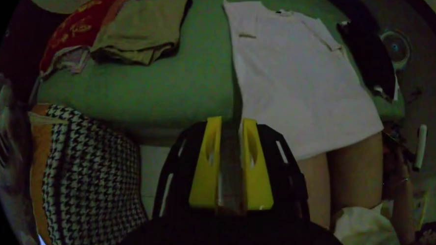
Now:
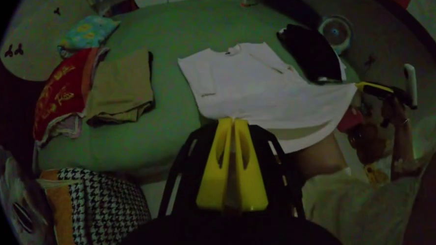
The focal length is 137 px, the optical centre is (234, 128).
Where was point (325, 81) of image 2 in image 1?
[379, 92]
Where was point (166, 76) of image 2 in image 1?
[201, 24]
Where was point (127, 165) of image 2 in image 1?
[121, 116]
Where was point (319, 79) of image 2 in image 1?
[375, 88]
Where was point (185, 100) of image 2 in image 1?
[217, 55]
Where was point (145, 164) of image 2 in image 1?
[144, 121]
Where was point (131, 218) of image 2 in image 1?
[114, 179]
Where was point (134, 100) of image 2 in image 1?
[153, 38]
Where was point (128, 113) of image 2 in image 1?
[140, 53]
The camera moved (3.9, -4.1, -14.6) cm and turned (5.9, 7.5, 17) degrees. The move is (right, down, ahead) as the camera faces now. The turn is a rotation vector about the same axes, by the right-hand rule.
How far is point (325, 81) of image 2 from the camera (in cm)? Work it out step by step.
Same point in image 1: (379, 92)
Lens distortion: too large to triangulate
Depth by eye: about 69.8 cm
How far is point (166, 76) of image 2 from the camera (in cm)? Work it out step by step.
Same point in image 1: (201, 24)
Lens distortion: too large to triangulate
Depth by eye: about 58.1 cm
